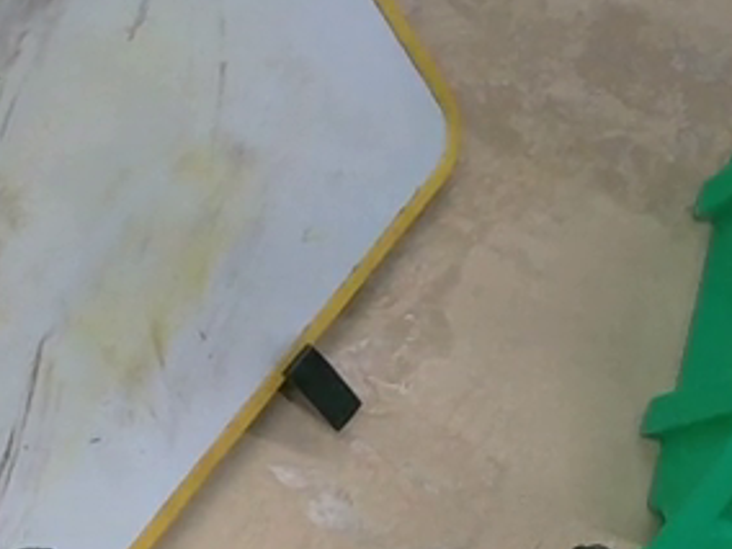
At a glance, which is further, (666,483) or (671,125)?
(671,125)

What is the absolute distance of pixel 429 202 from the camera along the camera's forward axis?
1.238 feet

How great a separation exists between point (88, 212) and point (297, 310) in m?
0.076

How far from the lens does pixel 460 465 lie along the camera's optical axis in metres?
0.351

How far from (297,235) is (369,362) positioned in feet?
0.196

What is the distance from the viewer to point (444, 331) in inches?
14.34

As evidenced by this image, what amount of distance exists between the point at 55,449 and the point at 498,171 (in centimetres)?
19.5

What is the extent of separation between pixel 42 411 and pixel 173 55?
4.16 inches

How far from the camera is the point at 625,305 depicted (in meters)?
0.381

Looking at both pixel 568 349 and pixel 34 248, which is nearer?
pixel 34 248

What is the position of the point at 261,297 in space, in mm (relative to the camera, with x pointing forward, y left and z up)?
(316, 33, -8)

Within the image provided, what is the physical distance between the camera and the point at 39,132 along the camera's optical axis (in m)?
0.268

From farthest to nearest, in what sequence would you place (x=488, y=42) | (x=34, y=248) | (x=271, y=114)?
(x=488, y=42) > (x=271, y=114) > (x=34, y=248)

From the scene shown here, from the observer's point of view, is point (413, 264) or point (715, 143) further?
point (715, 143)

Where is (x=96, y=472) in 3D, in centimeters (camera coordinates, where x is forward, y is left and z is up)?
(28.7, 7.8, -5.8)

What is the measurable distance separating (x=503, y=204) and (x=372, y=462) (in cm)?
11.0

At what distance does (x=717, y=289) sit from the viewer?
37.0 cm

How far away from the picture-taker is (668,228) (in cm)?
39.4

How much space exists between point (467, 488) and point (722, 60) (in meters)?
0.207

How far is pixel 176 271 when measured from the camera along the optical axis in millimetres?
297

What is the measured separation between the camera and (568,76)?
40.4 cm

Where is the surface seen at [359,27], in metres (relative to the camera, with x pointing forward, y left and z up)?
(0.327, 0.002, 0.077)

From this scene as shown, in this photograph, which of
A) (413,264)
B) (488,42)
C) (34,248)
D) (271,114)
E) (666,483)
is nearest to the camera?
(34,248)
